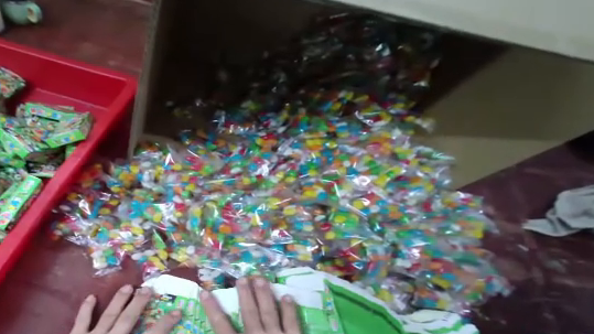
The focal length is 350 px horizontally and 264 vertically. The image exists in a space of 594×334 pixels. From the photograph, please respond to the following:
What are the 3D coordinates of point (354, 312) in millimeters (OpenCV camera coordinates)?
(64, 197, 371)

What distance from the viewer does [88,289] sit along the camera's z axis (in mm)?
290

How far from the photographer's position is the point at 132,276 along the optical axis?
32.5 cm

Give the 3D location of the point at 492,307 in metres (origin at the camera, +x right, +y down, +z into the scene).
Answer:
(0.237, 0.239, 0.514)

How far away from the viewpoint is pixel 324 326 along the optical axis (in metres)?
0.348

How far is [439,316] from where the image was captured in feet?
1.451

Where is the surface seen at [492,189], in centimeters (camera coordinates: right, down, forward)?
(26.4, 5.8, 66.0)

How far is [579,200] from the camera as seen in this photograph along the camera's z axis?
66.3 cm

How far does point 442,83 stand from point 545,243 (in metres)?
0.333

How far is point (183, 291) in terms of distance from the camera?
339 mm

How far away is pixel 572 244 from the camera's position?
0.647 m

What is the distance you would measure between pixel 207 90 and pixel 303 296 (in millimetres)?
404

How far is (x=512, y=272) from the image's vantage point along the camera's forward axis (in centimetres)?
55.9

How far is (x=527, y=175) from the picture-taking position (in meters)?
0.711
